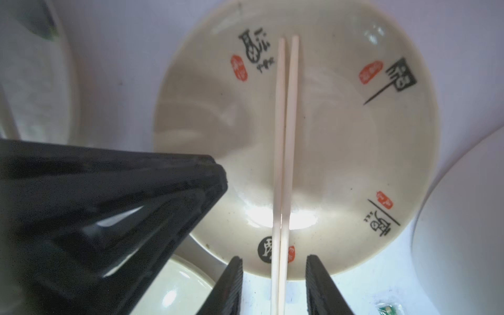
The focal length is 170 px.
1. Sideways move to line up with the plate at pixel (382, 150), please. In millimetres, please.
right by 66
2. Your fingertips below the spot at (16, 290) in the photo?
no
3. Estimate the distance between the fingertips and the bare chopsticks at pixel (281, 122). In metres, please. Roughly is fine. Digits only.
0.07
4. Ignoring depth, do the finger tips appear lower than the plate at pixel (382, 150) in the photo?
yes
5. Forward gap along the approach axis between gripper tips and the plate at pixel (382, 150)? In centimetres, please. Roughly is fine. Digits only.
3
